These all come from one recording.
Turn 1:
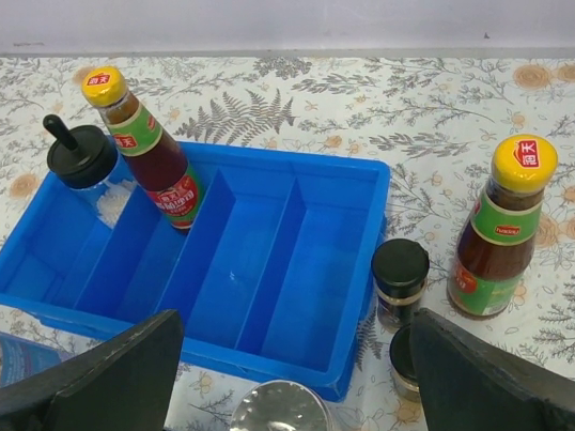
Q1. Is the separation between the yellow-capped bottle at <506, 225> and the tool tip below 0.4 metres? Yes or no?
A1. yes

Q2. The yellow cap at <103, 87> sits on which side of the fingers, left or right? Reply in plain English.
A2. Relative to my fingers, the yellow cap at <103, 87> is on my left.

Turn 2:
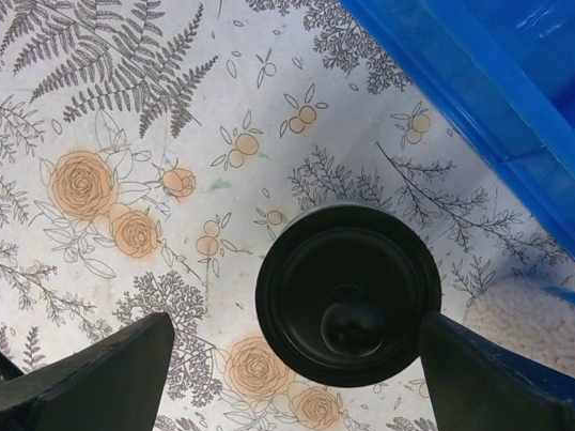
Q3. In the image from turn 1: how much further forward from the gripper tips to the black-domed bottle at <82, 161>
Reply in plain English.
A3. Looking down the gripper's axis, the fingertips are behind the black-domed bottle at <82, 161> by 0.269 metres.

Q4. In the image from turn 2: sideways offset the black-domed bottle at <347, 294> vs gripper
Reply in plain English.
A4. The off-center distance of the black-domed bottle at <347, 294> from the gripper centerline is 0.017 metres right.

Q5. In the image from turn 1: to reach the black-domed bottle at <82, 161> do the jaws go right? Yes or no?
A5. no

